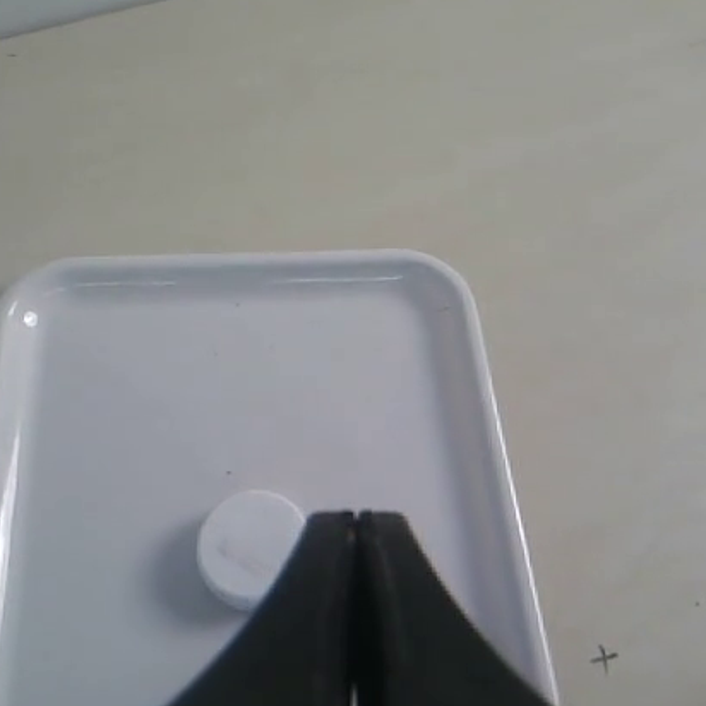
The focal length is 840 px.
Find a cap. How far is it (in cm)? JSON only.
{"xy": [237, 547], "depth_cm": 30.8}
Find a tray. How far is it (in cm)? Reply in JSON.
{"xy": [153, 370], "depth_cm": 35.7}
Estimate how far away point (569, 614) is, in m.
0.295
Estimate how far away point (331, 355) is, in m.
0.369
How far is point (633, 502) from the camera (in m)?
0.316
